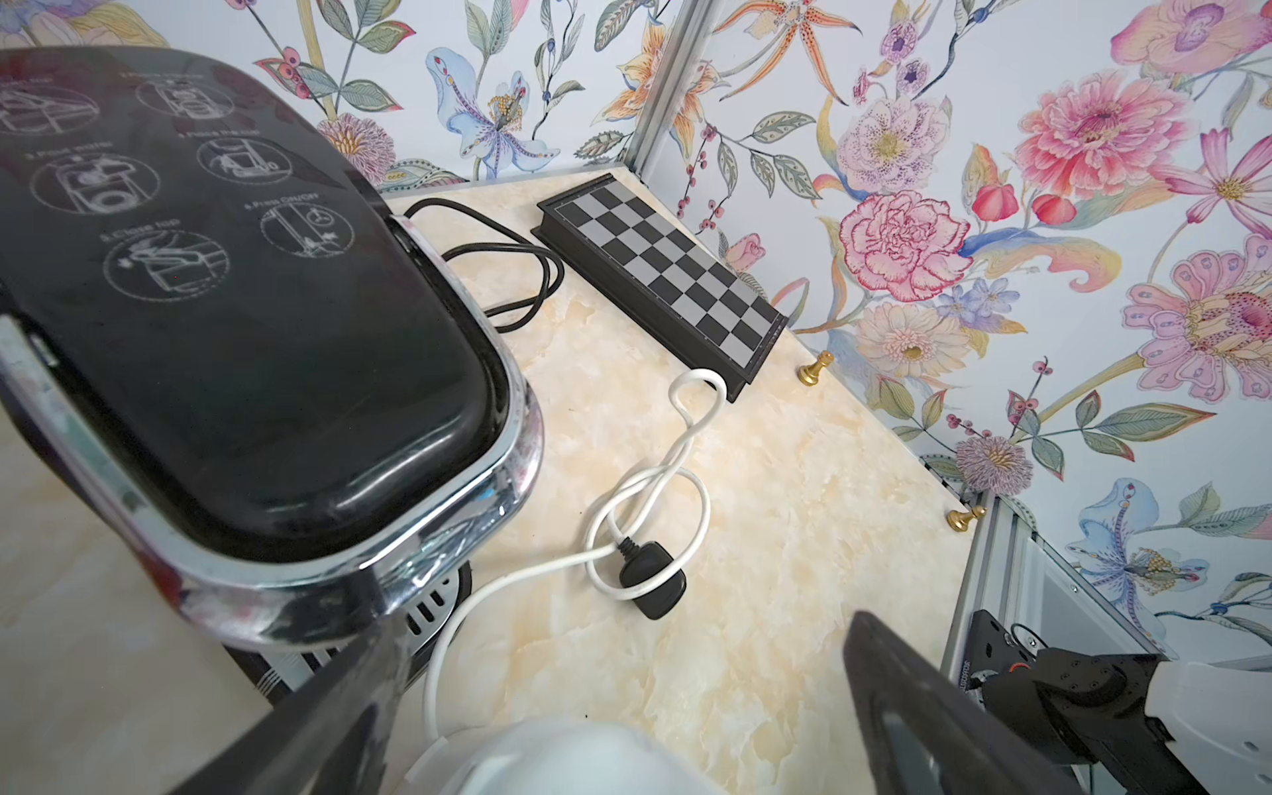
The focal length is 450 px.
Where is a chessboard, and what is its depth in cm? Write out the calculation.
Location: (678, 291)
Edges: (563, 193), (762, 362)
Size in the image = √((762 - 563)² + (362 - 193)²) = 261 px
Real size ≈ 31.3 cm
Distance from the camera = focal length × real size / size in the image = 450 × 31.3 / 261 = 54.0 cm
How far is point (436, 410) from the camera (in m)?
0.119
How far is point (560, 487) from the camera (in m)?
0.377
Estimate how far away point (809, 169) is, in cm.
63.6
